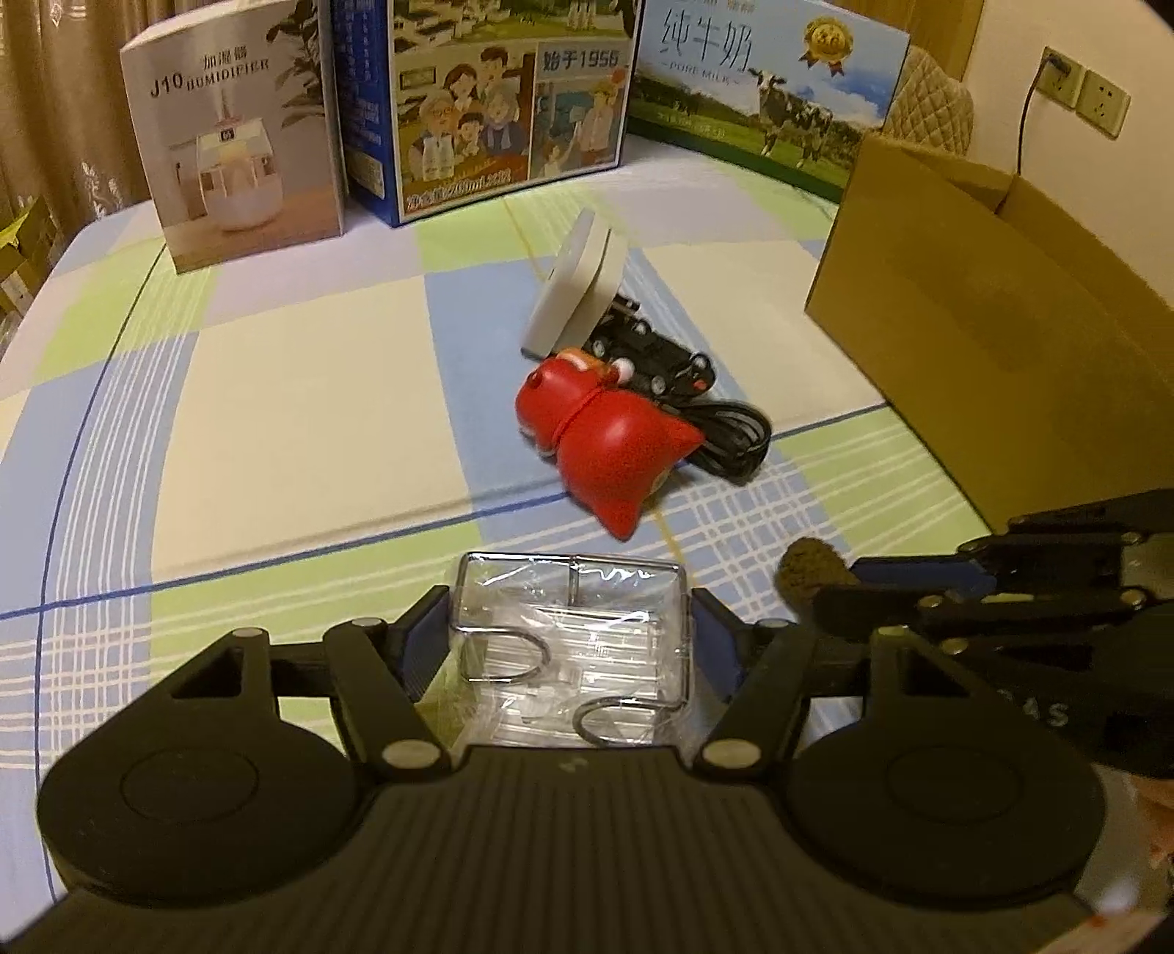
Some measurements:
Jaw opening for the red cat figurine seen at (x=613, y=445)?
4.2 cm.
How long is the red cat figurine seen at (x=613, y=445) please?
6.5 cm.
From where this photo was taken, how far away is the humidifier box seen at (x=230, y=87)?
22.5 cm.
What is the depth value of the red cat figurine seen at (x=613, y=445)?
20.0 cm.
